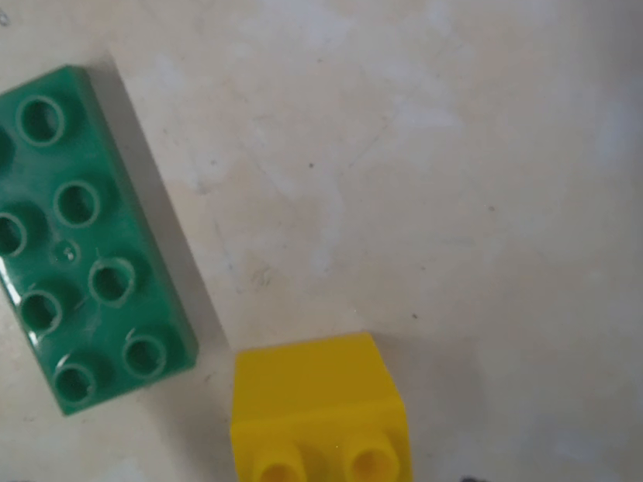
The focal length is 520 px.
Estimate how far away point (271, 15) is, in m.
0.107
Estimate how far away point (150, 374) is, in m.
0.108
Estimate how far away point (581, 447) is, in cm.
12.4
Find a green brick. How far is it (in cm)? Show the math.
Pixel: (29, 154)
Edge pixels: (3, 93), (131, 390)
Span in pixels = sqrt((131 - 3)^2 + (390 - 93)^2) = 323 px
Real span: about 6.3 cm
Distance from the camera = focal length * real span / span in pixels = 520 * 6.3 / 323 = 10.1 cm
